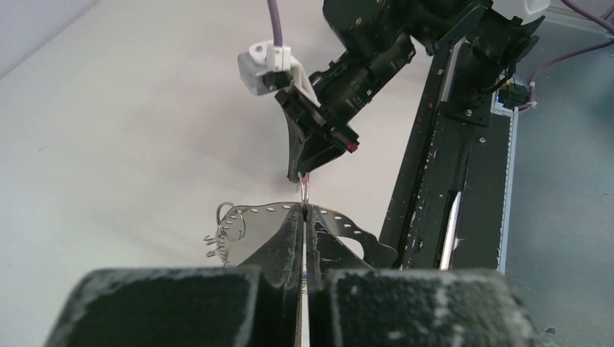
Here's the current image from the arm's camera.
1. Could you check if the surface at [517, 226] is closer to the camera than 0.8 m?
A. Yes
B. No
A
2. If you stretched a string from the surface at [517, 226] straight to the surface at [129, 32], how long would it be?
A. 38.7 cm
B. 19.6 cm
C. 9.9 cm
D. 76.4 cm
D
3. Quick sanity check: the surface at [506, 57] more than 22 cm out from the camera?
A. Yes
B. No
A
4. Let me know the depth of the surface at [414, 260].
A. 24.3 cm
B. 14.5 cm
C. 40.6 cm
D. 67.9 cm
C
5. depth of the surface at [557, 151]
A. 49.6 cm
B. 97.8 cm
A
